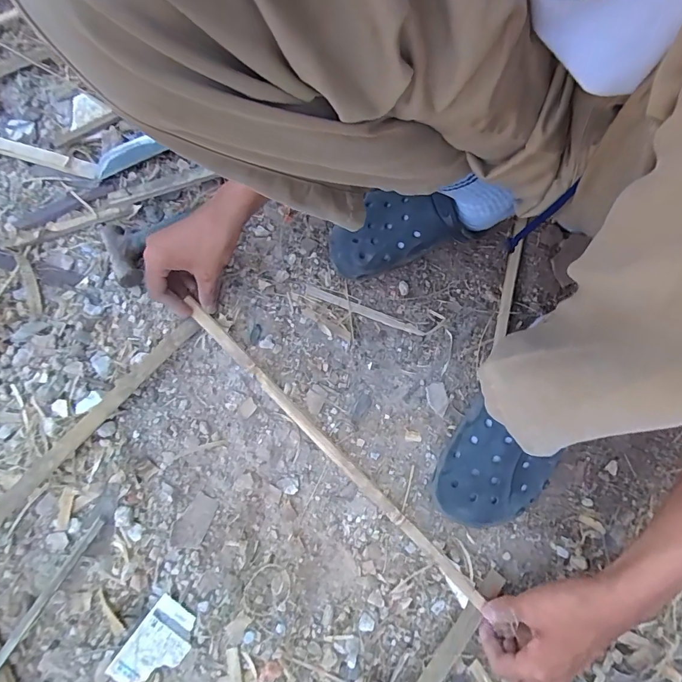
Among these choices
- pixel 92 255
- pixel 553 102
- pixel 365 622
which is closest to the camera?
pixel 553 102

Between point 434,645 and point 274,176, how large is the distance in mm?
509

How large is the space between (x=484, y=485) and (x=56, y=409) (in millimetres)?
505

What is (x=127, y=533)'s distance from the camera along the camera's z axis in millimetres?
498

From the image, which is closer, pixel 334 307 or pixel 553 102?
pixel 553 102

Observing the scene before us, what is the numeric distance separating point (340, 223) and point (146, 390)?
0.333 meters

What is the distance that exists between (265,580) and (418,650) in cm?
18.3

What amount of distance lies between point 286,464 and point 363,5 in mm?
458

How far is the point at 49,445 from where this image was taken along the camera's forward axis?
1.709 feet

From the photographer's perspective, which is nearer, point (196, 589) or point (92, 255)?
point (196, 589)

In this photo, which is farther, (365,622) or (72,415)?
(72,415)

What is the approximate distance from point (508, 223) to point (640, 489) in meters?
0.366

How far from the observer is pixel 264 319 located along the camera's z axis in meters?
0.547

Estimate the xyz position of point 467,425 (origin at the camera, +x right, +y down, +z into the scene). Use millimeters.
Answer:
(146, 94, 470)

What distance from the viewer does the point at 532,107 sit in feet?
0.908

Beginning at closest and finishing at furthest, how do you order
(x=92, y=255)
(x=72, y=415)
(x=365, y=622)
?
1. (x=365, y=622)
2. (x=72, y=415)
3. (x=92, y=255)

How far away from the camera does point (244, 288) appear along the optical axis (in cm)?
56.5

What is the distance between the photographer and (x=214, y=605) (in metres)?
0.485

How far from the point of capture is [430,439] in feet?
1.691

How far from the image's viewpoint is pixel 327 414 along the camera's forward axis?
1.729ft

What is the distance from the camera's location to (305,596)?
490mm

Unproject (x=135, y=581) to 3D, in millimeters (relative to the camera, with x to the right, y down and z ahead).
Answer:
(-226, 264, 494)

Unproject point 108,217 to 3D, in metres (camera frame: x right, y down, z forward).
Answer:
(-0.323, -0.176, 0.587)
